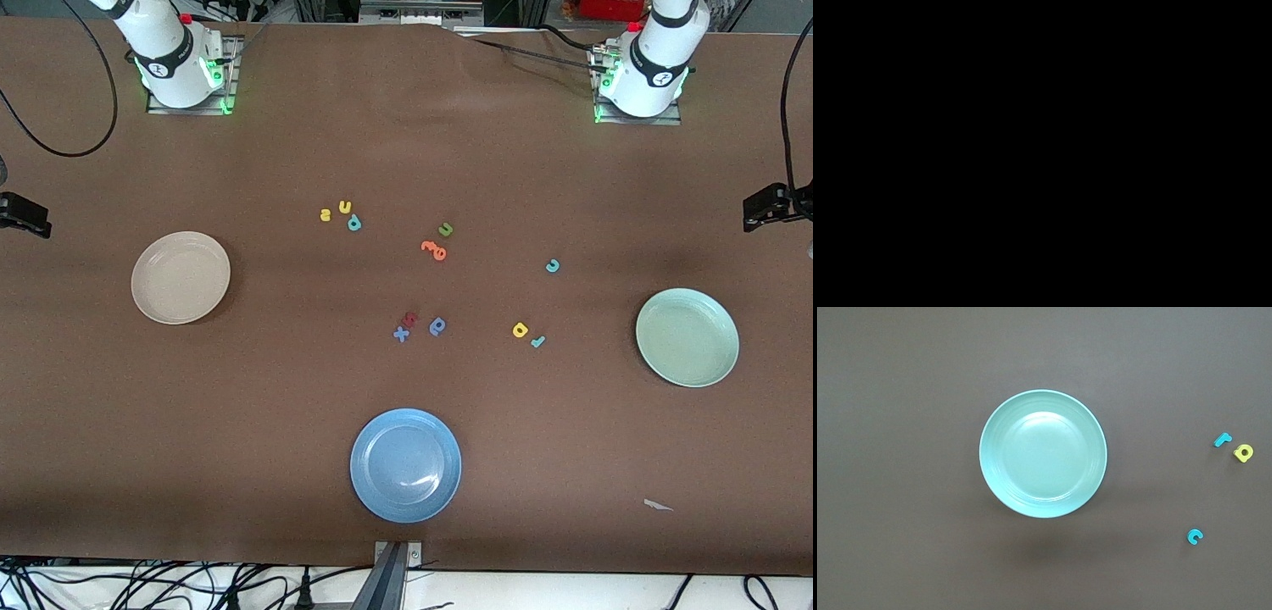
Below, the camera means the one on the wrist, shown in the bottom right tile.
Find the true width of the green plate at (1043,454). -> 198mm
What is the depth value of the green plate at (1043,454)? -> 507mm
